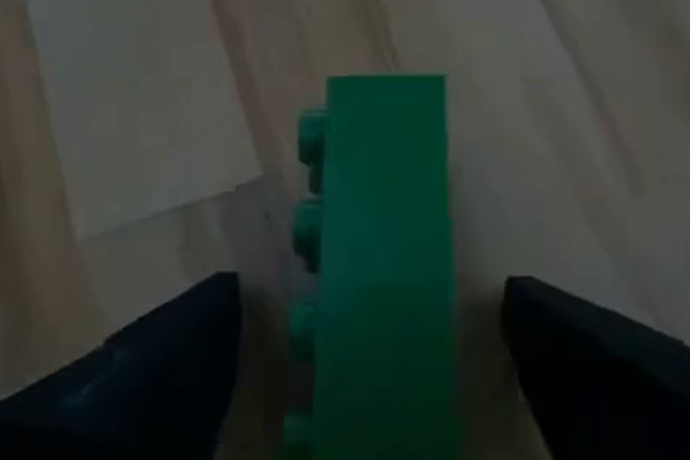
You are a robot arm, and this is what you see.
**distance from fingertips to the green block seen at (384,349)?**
Approximately 3.3cm

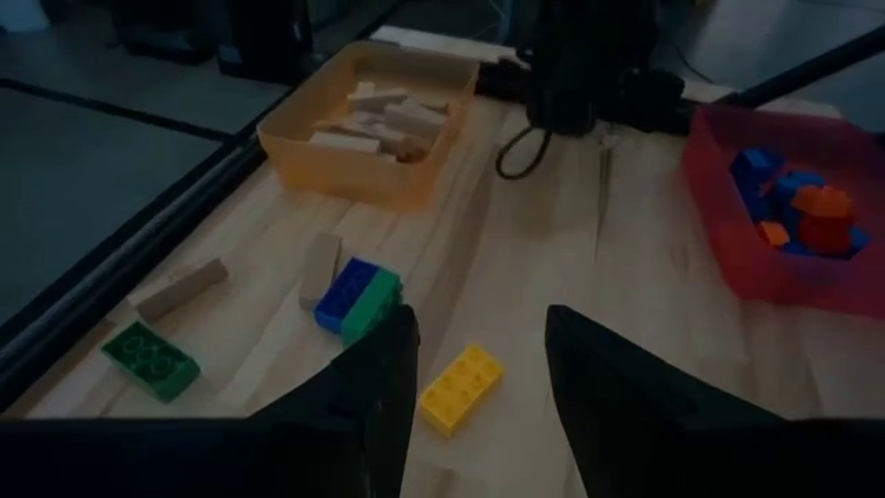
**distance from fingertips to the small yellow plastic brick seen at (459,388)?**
Approximately 22.7cm

